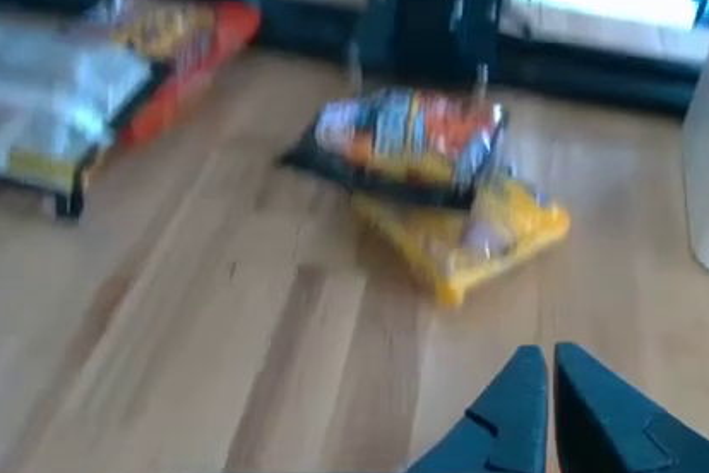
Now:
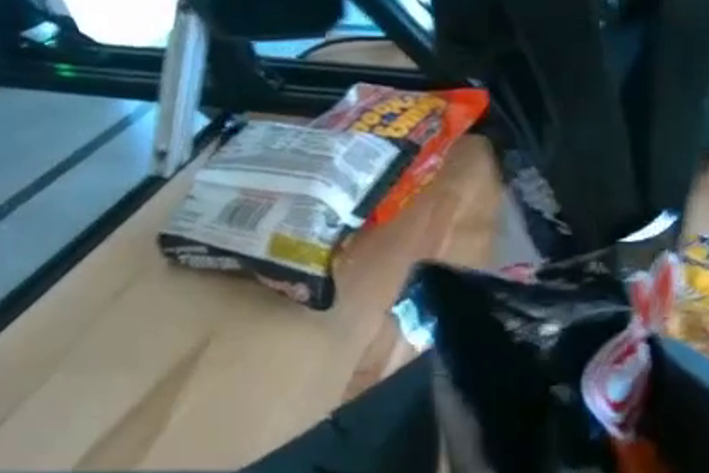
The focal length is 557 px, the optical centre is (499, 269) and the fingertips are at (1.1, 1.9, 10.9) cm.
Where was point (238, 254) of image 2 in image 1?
out of view
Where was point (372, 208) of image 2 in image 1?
[128, 124]
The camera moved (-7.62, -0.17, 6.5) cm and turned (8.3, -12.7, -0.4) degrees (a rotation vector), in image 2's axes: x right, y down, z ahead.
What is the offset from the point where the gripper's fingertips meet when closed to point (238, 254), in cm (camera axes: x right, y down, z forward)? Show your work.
Match in image 1: out of view, so can't triangulate
Depth by eye ≈ 32.0 cm
Right of the camera = (x - centre x) × depth / focal length = (238 - 499) × 32.0 / 557 = -15.0 cm
Down from the camera = (y - centre y) × depth / focal length = (254 - 269) × 32.0 / 557 = -0.9 cm
Offset = (right, down, depth) - fingertips = (-15.0, -0.9, 32.0) - (1.1, 1.9, 10.9) = (-16.1, -2.8, 21.1) cm
Would closing now pinch that exact spot? no
